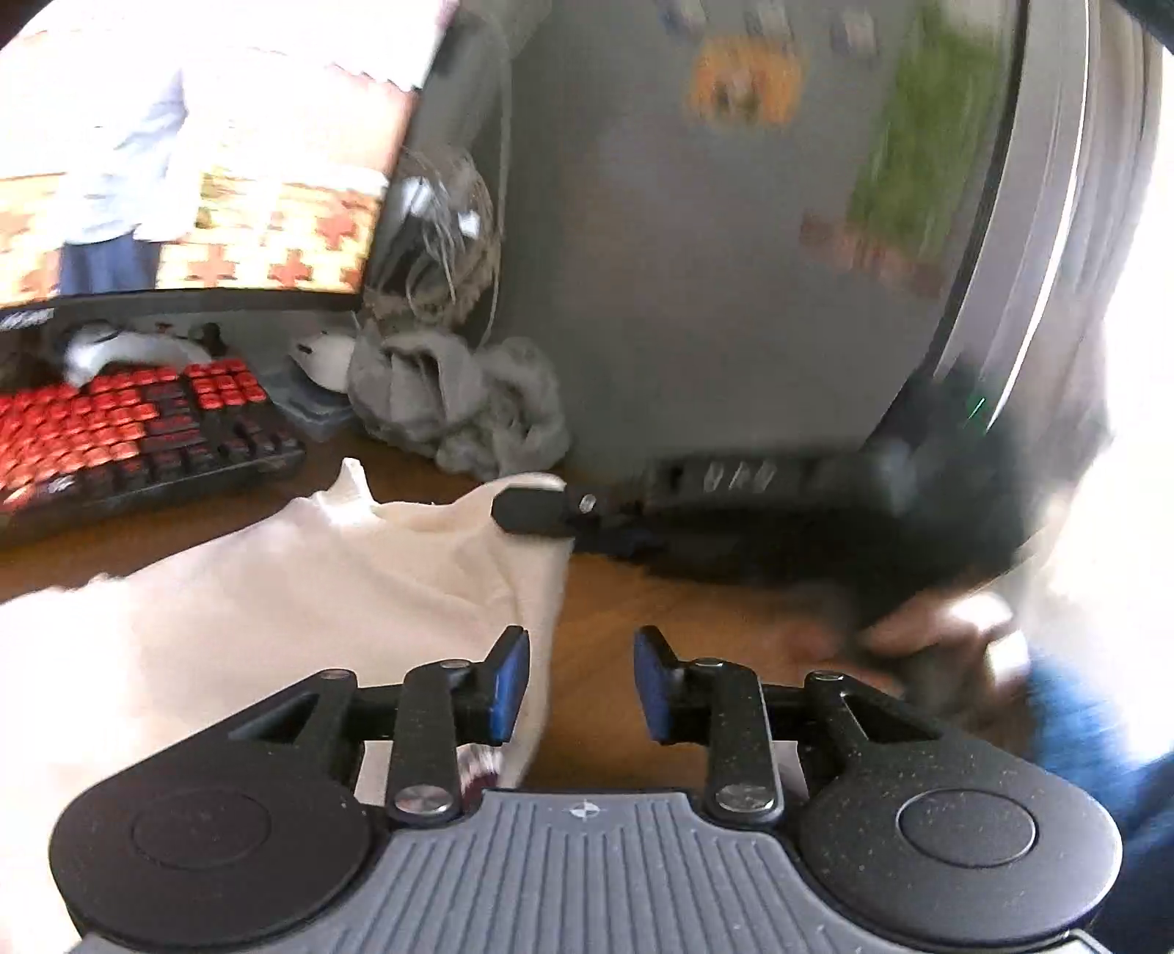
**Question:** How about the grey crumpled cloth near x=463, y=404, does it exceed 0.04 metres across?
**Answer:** Yes.

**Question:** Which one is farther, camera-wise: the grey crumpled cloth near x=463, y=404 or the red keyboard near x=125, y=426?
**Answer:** The grey crumpled cloth.

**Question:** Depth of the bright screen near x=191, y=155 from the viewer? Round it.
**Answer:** 24 centimetres.

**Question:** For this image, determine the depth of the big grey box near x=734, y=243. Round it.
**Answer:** 38 centimetres.

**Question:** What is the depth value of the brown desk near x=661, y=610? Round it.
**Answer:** 34 centimetres.

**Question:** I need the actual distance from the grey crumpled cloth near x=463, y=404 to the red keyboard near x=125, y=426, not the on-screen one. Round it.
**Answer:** 25 centimetres.

